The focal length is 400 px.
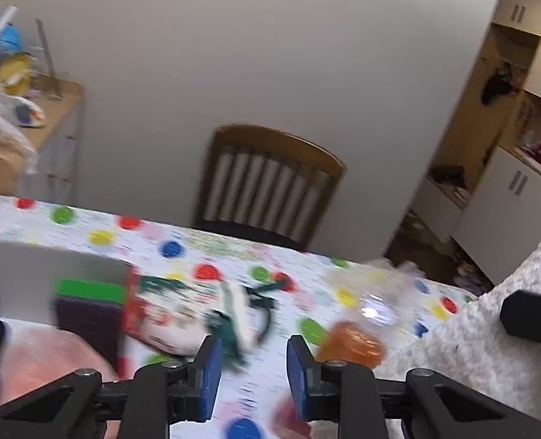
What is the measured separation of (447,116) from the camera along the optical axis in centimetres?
134.3

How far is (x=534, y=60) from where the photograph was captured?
206.9cm

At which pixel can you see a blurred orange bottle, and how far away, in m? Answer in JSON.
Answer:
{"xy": [349, 348], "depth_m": 0.310}

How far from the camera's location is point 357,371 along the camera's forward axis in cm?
9.5

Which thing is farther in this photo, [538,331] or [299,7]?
[299,7]

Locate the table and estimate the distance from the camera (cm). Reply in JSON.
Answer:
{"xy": [151, 237], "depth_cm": 59.5}

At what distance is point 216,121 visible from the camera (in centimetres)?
119.6

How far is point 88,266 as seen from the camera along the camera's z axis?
365 mm

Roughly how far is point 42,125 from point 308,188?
0.857m

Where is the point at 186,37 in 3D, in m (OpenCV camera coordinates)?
(-0.237, -0.532, 1.040)

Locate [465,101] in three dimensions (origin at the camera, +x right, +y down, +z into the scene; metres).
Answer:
(1.586, -0.984, 2.834)

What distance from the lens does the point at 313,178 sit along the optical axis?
4.304ft

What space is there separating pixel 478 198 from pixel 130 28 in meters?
2.428

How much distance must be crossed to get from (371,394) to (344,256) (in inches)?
60.47

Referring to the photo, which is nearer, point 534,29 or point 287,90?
point 287,90

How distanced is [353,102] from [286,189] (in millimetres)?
372

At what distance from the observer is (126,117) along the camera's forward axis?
112.1 centimetres

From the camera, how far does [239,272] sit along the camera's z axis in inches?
23.39

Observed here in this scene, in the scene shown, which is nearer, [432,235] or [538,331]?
[538,331]
